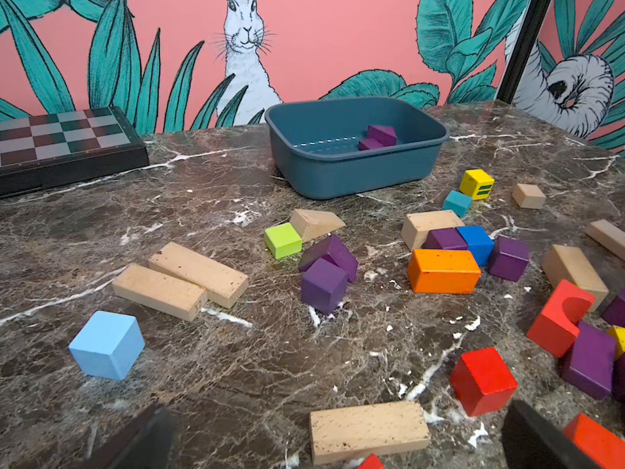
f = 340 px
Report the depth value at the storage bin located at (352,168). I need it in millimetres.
410

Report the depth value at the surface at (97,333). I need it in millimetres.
238

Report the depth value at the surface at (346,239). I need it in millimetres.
372

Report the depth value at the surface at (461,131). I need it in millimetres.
638

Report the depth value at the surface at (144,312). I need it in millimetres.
290

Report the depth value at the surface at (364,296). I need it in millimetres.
313

